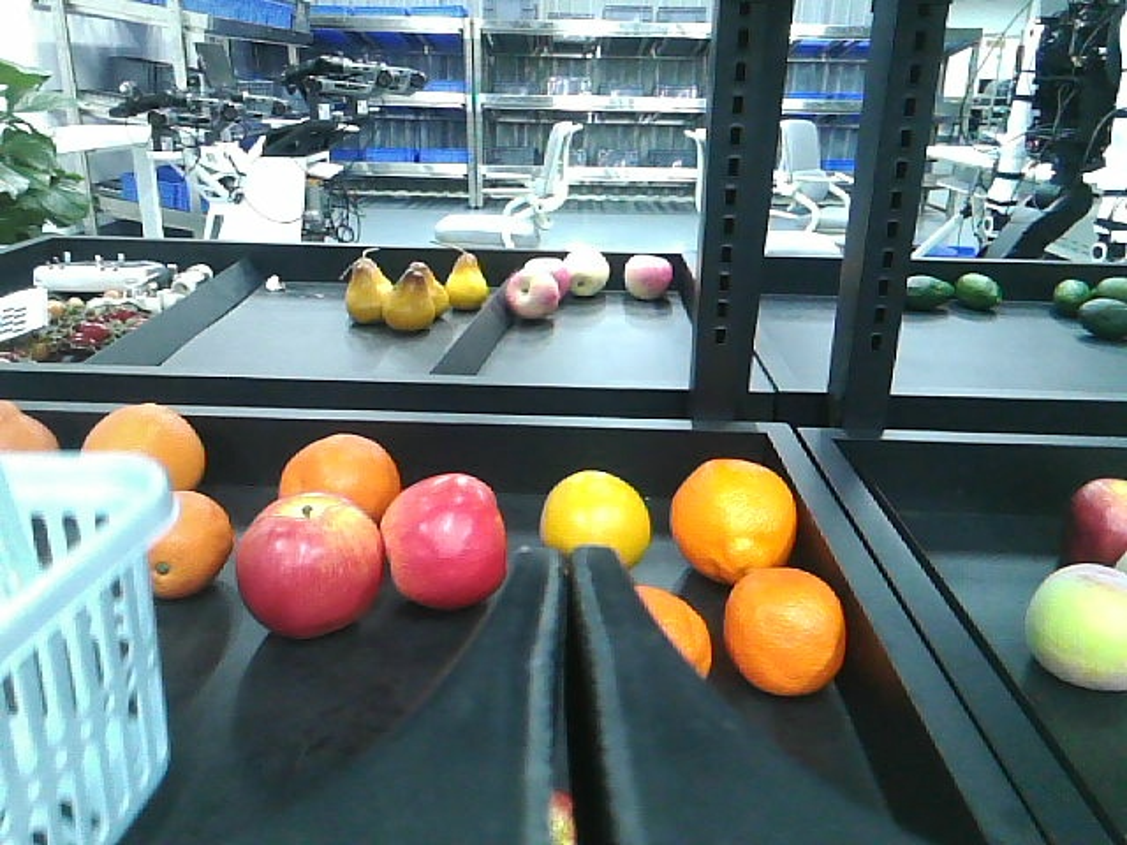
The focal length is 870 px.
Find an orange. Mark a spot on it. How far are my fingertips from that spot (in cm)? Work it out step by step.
Where the fingertips would meet: pixel (561, 612), depth ≈ 12.0 cm
Orange: pixel (733, 514), depth ≈ 63.5 cm
Forward = object depth - fingertip depth = 63.5 - 12.0 = 51.5 cm
Right of the fingertips ≈ 12.5 cm
Down from the fingertips ≈ 5.8 cm
Total distance = sqrt(forward^2 + right^2 + down^2) = sqrt(51.5^2 + 12.5^2 + 5.8^2) = 53.3 cm
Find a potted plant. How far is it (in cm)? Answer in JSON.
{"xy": [41, 194], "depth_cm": 226.6}
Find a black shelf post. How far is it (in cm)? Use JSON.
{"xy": [749, 27], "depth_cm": 69.4}
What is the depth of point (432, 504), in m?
0.599
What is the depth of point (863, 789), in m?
0.483
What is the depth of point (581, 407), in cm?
90.0
